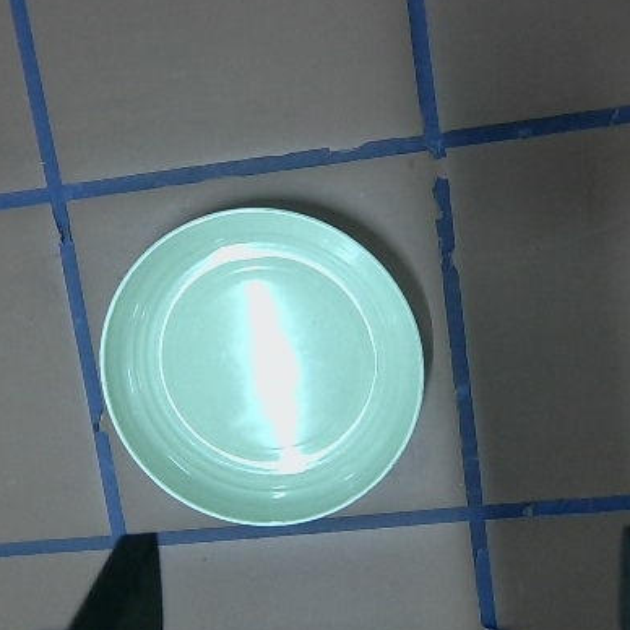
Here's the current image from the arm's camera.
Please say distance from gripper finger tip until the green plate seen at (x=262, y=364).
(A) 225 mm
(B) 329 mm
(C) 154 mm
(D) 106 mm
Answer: (B) 329 mm
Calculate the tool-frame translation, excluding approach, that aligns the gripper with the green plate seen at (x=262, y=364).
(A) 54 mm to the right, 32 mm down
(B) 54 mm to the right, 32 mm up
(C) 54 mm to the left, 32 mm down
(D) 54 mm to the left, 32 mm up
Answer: (C) 54 mm to the left, 32 mm down
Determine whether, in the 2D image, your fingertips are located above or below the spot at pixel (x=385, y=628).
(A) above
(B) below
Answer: (A) above
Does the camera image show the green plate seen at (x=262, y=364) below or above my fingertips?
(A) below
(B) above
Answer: (B) above
